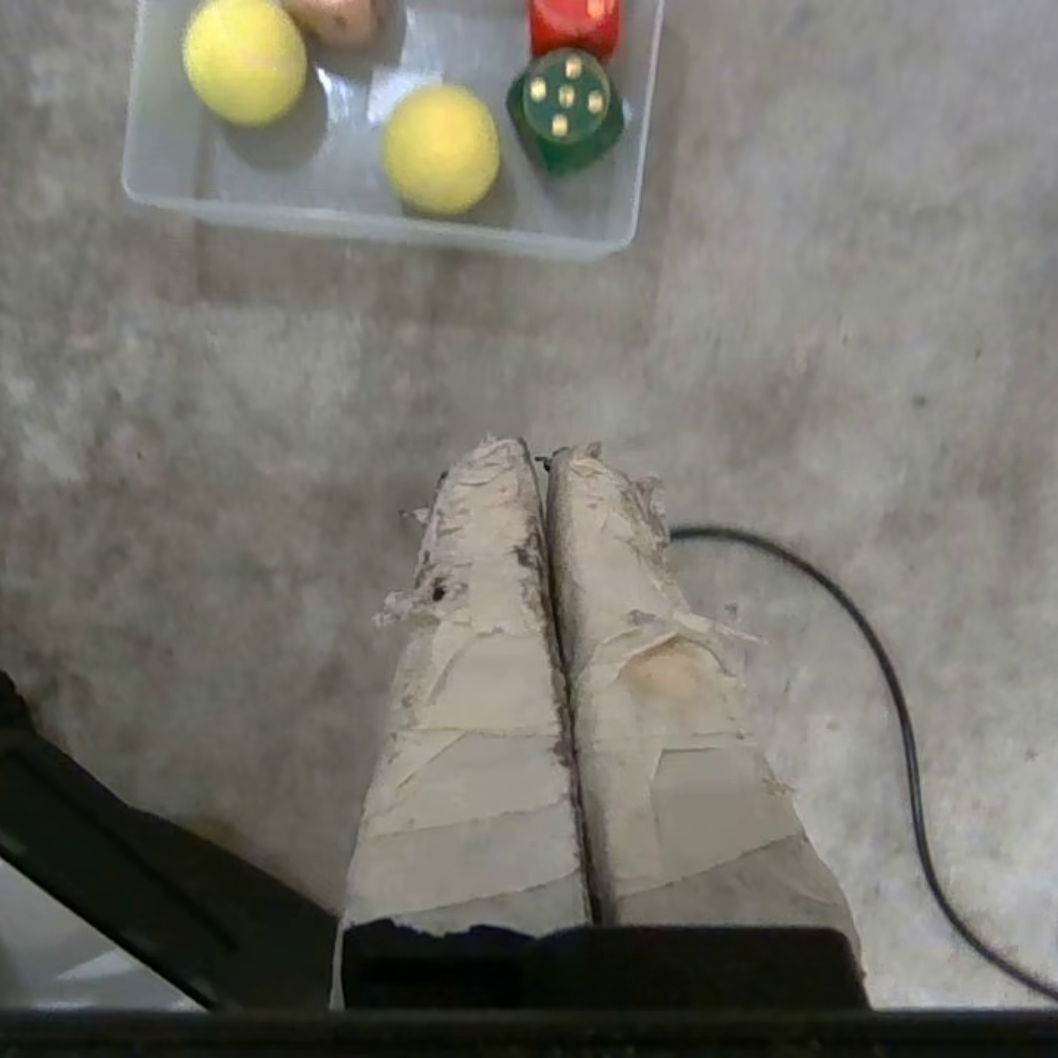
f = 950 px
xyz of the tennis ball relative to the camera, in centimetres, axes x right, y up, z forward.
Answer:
-11.4, 25.7, 49.6
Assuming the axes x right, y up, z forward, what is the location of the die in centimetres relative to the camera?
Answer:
5.4, 22.9, 49.1
